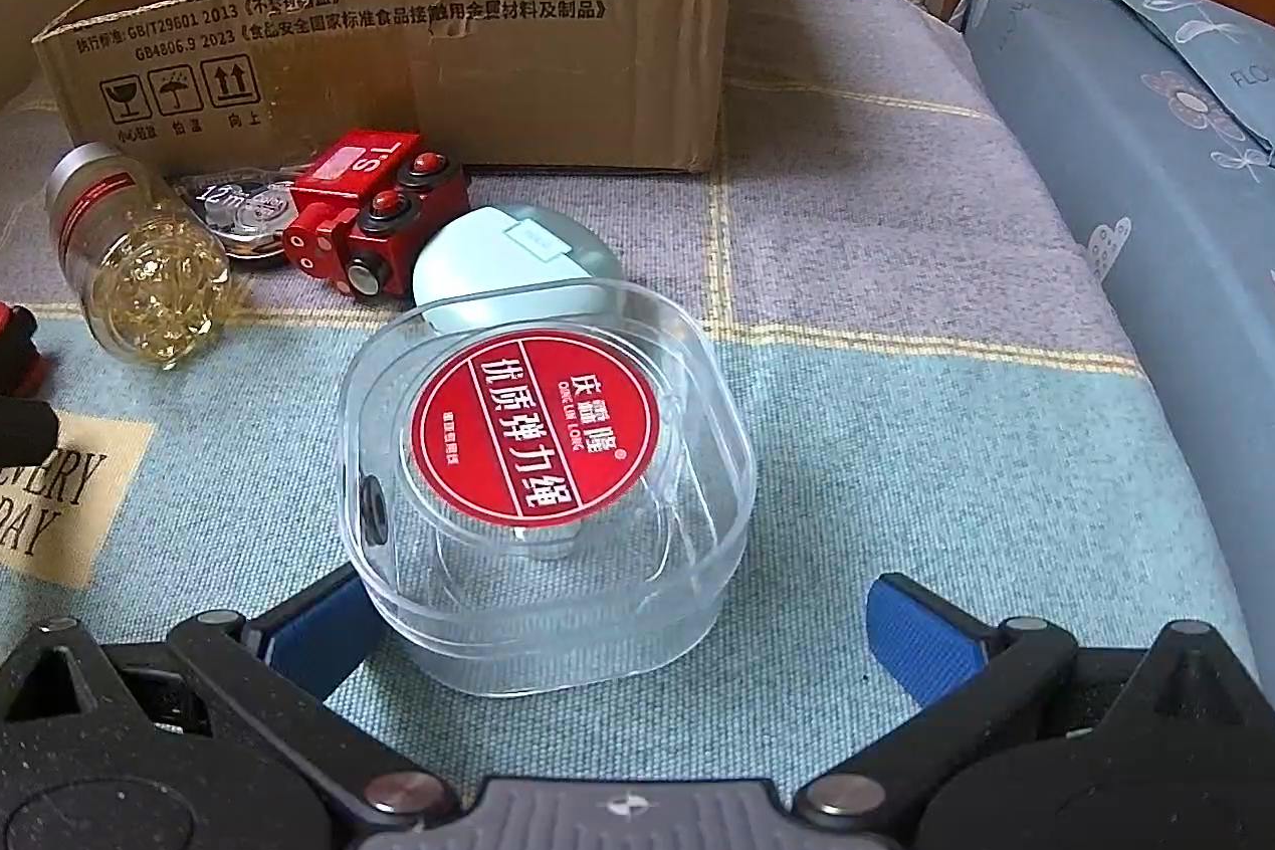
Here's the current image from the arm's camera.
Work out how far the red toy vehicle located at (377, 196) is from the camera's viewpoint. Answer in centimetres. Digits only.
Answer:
18.8
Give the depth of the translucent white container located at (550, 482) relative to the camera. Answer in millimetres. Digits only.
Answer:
123
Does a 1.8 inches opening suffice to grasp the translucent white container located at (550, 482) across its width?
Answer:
no
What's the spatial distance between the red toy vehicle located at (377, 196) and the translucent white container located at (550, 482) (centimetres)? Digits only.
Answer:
10.9
